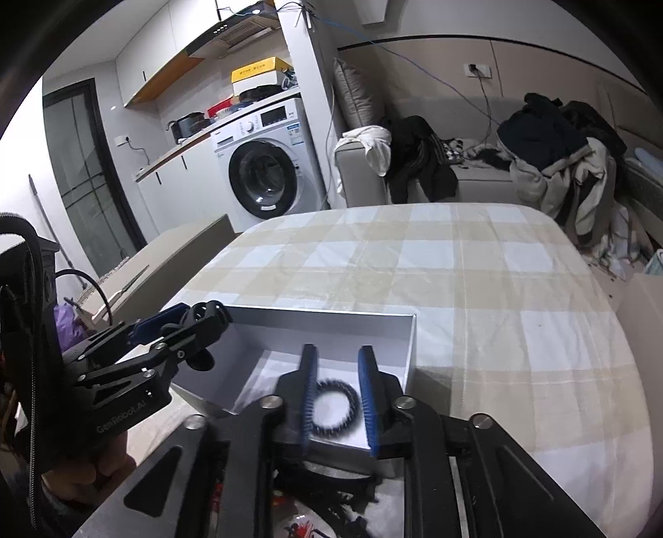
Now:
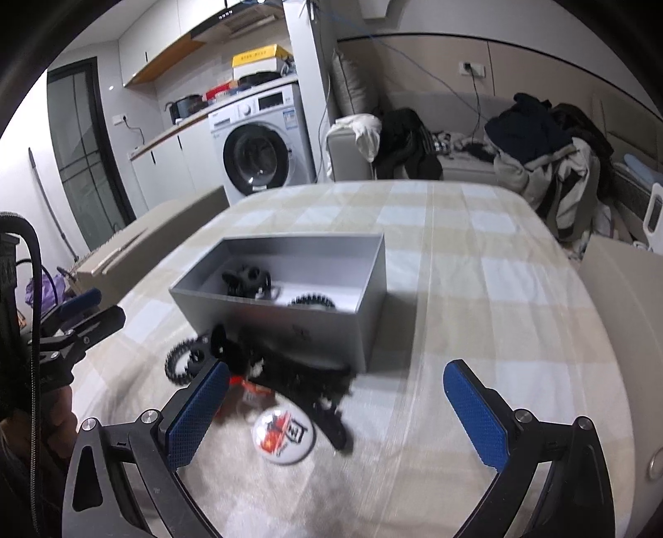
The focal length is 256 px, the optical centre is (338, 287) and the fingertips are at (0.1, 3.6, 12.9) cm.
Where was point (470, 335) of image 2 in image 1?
[511, 423]
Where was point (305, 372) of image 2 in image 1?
[327, 484]
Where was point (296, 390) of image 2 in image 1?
[317, 499]
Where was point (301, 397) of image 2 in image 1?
[322, 507]
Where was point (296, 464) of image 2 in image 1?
out of view
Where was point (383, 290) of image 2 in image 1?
[414, 367]
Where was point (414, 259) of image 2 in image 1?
[447, 320]
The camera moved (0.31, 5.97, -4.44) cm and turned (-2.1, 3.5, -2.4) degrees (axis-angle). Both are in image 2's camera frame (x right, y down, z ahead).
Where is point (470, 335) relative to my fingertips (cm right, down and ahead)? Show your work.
Match in image 1: (511, 423)
Lens distortion: too large to triangulate
Depth by eye ≈ 19.2 cm
Right of the camera ≈ 11.2 cm
Down from the camera ≈ 4.1 cm
Offset = (right, down, depth) - fingertips = (11.2, 4.1, 19.2) - (0.1, 3.6, 12.9) = (11.1, 0.5, 6.3) cm
Between the fingers? no
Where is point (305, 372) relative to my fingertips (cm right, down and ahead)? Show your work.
Match in image 1: (327, 484)
Lens distortion: too large to triangulate
Depth by eye ≈ 17.3 cm
Right of the camera ≈ -2.3 cm
Down from the camera ≈ 6.1 cm
Offset = (right, down, depth) - fingertips = (-2.3, 6.1, 17.3) - (0.1, 3.6, 12.9) = (-2.4, 2.5, 4.4) cm
Between the fingers? no
